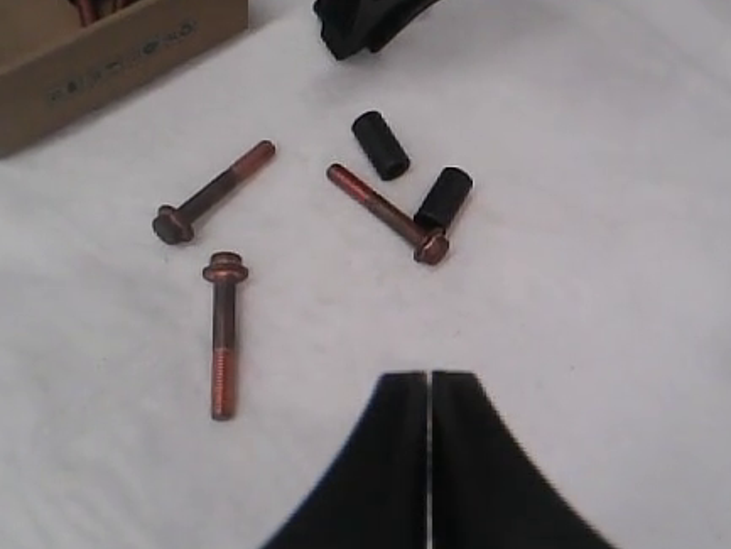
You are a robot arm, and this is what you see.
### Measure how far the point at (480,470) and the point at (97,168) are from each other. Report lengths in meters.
0.371 meters

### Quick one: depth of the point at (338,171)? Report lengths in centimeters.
42.7 centimeters

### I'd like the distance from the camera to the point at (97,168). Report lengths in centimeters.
42.2 centimeters

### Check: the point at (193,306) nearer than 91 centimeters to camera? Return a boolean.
true

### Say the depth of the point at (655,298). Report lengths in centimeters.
41.9 centimeters

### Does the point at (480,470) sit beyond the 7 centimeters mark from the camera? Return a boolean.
true

